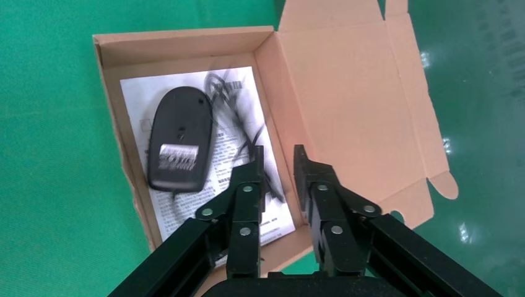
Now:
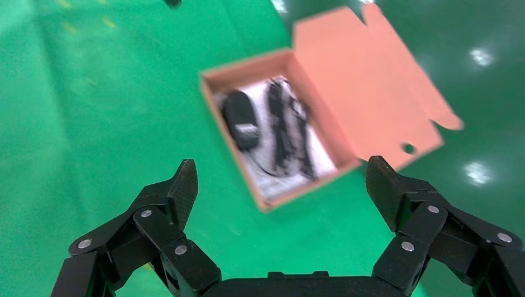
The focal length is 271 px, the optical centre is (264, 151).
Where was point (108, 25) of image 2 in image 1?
out of view
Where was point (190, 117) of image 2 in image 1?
[61, 112]
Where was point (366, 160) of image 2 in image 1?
hidden
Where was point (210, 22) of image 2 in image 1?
out of view
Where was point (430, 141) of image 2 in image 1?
[421, 209]
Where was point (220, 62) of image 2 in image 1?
[145, 14]
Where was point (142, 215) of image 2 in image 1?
on the gripper
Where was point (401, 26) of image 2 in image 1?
[420, 34]
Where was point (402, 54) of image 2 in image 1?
[416, 77]
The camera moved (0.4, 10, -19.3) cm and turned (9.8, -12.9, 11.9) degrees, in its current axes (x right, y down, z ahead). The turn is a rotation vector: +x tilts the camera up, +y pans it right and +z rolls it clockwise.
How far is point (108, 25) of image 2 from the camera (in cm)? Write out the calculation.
In image 1: out of view, so can't triangulate
Depth ≈ 49.0 cm
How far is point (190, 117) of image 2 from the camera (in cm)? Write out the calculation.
In image 1: (61, 112)
Lens distortion: small
Corrected for the turn = (61, 112) rotated by (-9.8, 12.9, -11.9) degrees = (144, 192)
Disparity in y = 192 − 117 = 75 px
Pixels from centre = 192 − 151 = 41 px
Depth = (focal length × move down − pixels from centre × move ahead) / disparity = (271 × 10 − 41 × (-19.3)) / 75 = (2710 − (-791.3)) / 75 = 3501.3 / 75 = 46.7 cm
